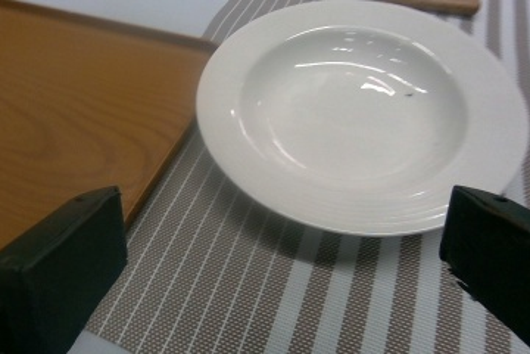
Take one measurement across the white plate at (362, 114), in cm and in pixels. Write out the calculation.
Physical size ≈ 20.5 cm
Opposite edges: (199, 118), (527, 118)
Size in pixels = 527 − 199 = 328 px
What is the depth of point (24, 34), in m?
0.329
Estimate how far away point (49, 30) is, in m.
0.330
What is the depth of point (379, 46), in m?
0.256
